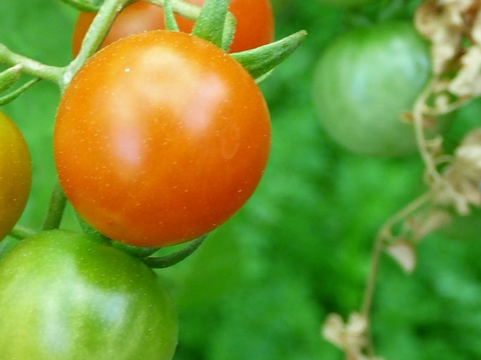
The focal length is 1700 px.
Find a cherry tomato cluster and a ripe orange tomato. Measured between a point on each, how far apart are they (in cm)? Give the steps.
Cherry tomato cluster: at (53, 285), depth ≈ 21.1 cm
Ripe orange tomato: at (159, 139), depth ≈ 20.5 cm
Difference in the image plane ≈ 2.2 cm
Depth difference = 21.1 - 20.5 = 0.6 cm
Total distance = √(difference in the image plane² + depth difference²) = √(2.2² + 0.6²) = 2.3 cm
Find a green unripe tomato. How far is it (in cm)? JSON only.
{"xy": [76, 327], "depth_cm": 21.0}
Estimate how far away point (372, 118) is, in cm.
29.3
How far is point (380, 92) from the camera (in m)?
0.291
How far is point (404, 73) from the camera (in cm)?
28.8
